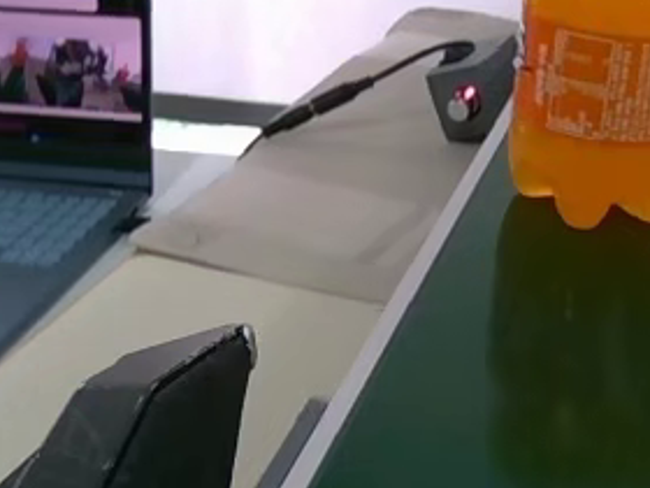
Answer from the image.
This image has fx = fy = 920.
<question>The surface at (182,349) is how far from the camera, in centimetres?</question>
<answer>approx. 9.4 cm</answer>
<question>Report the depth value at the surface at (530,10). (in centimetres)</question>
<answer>approx. 24.2 cm</answer>
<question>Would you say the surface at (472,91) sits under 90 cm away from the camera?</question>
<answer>yes</answer>
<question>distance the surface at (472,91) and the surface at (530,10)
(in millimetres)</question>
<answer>approx. 242 mm</answer>
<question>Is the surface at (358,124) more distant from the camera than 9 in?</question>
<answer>yes</answer>
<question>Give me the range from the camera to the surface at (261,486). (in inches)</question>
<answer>approx. 7.2 in</answer>
